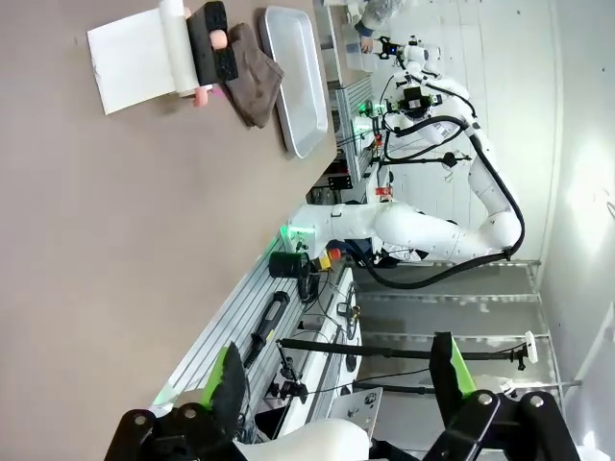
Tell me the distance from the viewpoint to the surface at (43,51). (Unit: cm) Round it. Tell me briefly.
The surface at (43,51) sits about 24 centimetres away.
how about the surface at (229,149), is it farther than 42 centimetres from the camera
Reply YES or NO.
YES.
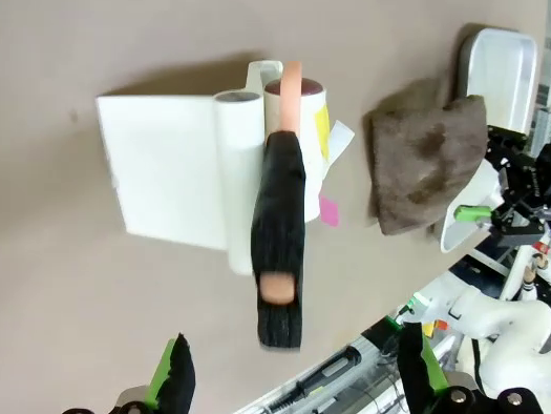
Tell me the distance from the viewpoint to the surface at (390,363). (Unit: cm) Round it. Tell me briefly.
The surface at (390,363) sits about 109 centimetres away.
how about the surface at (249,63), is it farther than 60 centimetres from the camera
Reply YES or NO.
NO.
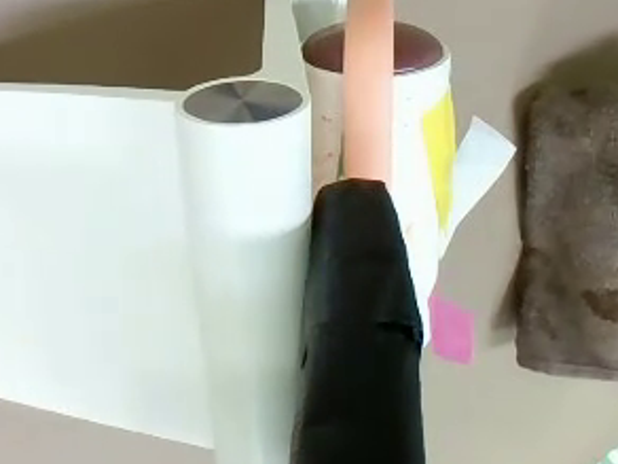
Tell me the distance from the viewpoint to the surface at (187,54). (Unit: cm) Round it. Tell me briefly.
The surface at (187,54) sits about 23 centimetres away.
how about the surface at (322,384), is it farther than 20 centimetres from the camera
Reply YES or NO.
NO.
